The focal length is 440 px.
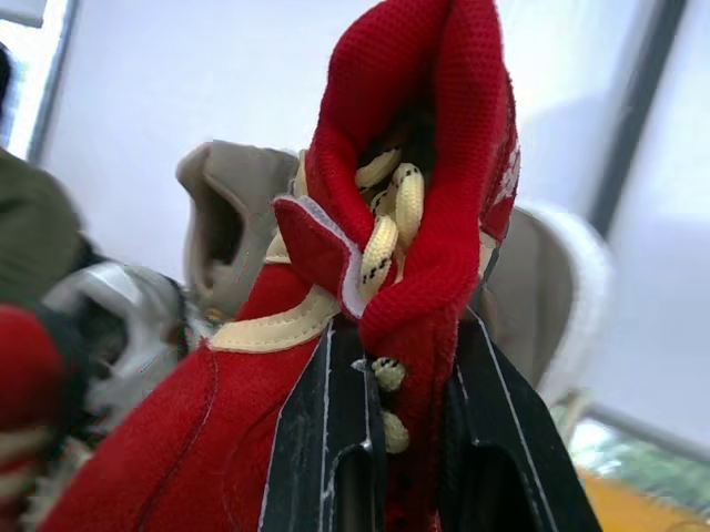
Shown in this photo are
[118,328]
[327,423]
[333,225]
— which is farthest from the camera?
[118,328]

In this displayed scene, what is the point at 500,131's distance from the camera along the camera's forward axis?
7.4 cm

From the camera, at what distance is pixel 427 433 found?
0.229 ft

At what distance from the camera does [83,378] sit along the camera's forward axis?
0.177 m

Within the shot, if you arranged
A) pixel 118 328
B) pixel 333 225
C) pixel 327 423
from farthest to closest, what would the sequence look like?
pixel 118 328, pixel 333 225, pixel 327 423

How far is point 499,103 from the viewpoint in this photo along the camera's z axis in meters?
0.071

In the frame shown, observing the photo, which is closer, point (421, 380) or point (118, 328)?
point (421, 380)

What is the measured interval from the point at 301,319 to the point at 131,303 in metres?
0.132

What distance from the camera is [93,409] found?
0.588 ft

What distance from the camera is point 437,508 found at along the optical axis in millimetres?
72

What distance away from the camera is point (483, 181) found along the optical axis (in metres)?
0.076

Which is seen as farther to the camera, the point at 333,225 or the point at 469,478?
the point at 333,225

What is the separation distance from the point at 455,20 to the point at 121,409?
0.193m

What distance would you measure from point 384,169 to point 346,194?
0.034ft

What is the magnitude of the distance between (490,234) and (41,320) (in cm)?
17.2

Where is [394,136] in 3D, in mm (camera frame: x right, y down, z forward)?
(9, -27, 90)

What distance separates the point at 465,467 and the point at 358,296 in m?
0.033

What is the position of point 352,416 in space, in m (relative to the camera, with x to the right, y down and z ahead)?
(0.000, 0.021, 0.061)

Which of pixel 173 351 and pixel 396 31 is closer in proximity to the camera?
pixel 396 31

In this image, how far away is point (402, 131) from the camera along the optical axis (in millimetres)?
89

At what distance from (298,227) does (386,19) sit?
0.153 ft

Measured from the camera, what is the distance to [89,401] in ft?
0.585

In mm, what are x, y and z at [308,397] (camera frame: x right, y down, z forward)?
(-7, 20, 66)
